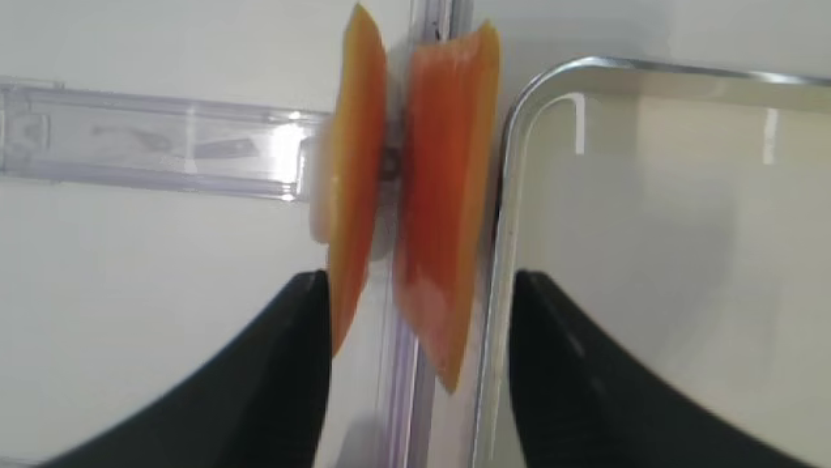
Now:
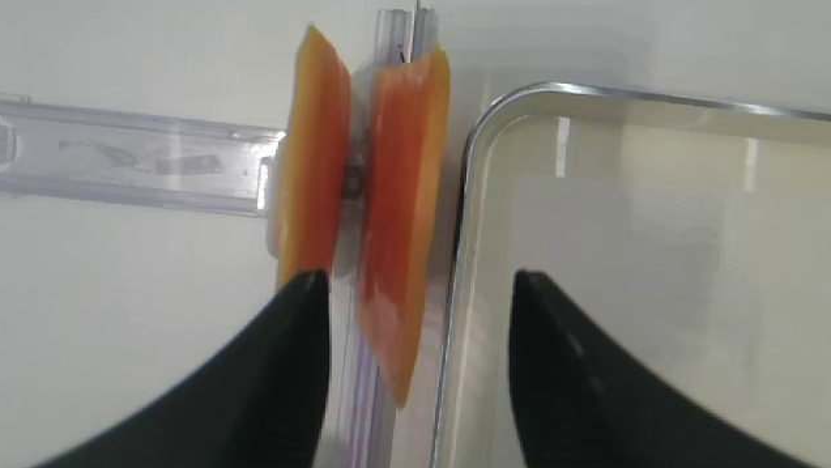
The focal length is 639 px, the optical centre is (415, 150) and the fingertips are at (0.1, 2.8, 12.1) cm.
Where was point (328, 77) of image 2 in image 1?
[373, 57]
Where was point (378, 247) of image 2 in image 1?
[419, 230]
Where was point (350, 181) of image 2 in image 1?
[387, 162]
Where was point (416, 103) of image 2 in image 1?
[462, 82]
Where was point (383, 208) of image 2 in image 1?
[425, 190]
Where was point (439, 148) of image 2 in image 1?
[489, 127]
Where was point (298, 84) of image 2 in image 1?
[345, 65]
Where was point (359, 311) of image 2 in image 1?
[398, 294]
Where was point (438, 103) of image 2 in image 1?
[487, 82]
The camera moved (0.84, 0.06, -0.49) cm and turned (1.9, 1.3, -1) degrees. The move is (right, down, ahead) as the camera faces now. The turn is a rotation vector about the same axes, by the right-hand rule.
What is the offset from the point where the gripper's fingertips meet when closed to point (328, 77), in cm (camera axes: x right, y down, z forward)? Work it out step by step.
Same point in image 1: (373, 57)
Lens distortion: small
Corrected for the turn = (373, 57) rotated by (-1.9, -1.3, 1) degrees = (360, 78)
Shift in x = 360 − 328 = 32 px
Pixels from centre = 360 − 415 = -55 px
Depth = (focal length × move right − pixels from centre × move ahead) ÷ shift = (639 × 0.84 − (-55) × (-0.49)) ÷ 32 = (536.76 − 26.95) ÷ 32 = 509.81 ÷ 32 = 15.9 cm
Right of the camera = (x − centre x) × depth ÷ focal length = (328 − 415) × 15.9 ÷ 639 = -2.2 cm
Down from the camera = (y − centre y) × depth ÷ focal length = (77 − 150) × 15.9 ÷ 639 = -1.8 cm
Offset = (right, down, depth) − fingertips = (-2.2, -1.8, 15.9) − (0.1, 2.8, 12.1) = (-2.3, -4.6, 3.8) cm
Is that point where the fingertips would close? no
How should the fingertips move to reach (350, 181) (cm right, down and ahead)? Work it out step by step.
Same point in image 1: (387, 162)
Lens distortion: small
Corrected for the turn = (387, 162) rotated by (-1.9, -1.3, 1) degrees = (372, 183)
Shift in x = 372 − 350 = 22 px
Pixels from centre = 372 − 415 = -43 px
Depth = (focal length × move right − pixels from centre × move ahead) ÷ shift = (639 × 0.84 − (-43) × (-0.49)) ÷ 22 = (536.76 − 21.07) ÷ 22 = 515.69 ÷ 22 = 23.4 cm
Right of the camera = (x − centre x) × depth ÷ focal length = (350 − 415) × 23.4 ÷ 639 = -2.4 cm
Down from the camera = (y − centre y) × depth ÷ focal length = (181 − 150) × 23.4 ÷ 639 = 1.1 cm
Offset = (right, down, depth) − fingertips = (-2.4, 1.1, 23.4) − (0.1, 2.8, 12.1) = (-2.5, -1.7, 11.3) cm
Is that point where the fingertips would close? no
